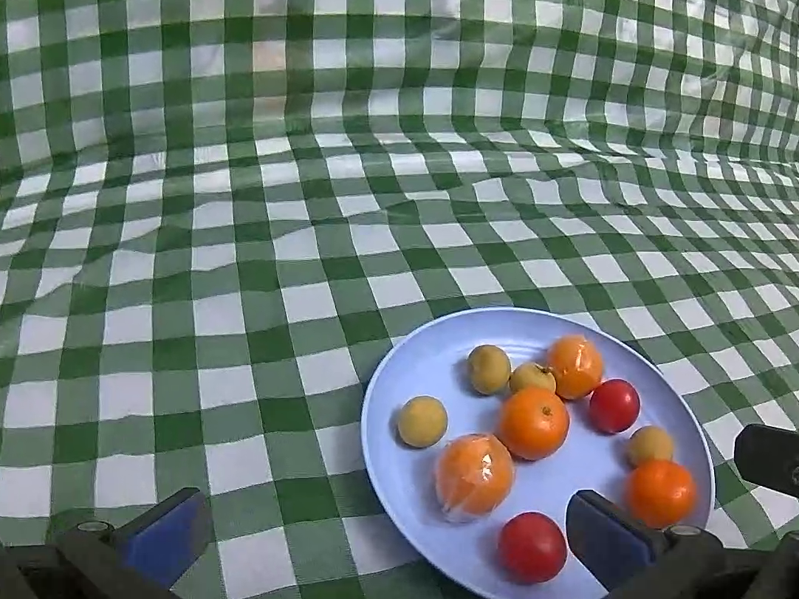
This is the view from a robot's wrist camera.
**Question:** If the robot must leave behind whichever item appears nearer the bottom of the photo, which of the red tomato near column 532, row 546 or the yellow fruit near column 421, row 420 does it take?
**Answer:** the yellow fruit

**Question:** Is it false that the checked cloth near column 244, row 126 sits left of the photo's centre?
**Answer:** no

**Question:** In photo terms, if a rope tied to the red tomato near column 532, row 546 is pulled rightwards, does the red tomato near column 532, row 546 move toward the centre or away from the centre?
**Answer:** away from the centre

